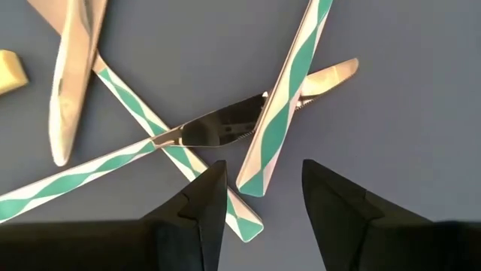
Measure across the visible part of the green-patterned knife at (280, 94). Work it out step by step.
Physical size ≈ 1.2 cm
Edges: (272, 91), (296, 100)
Apparent size = √((296 − 272)² + (100 − 91)²) = 26 px
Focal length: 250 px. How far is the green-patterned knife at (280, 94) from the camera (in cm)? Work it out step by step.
Distance from the camera = focal length × physical size / apparent size = 250 × 1.2 / 26 = 11.5 cm
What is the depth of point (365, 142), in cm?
13.2
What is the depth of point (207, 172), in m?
0.093
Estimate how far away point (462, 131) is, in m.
0.128
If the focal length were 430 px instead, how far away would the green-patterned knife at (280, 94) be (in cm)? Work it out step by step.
Distance from the camera = focal length × physical size / apparent size = 430 × 1.2 / 26 = 19.8 cm
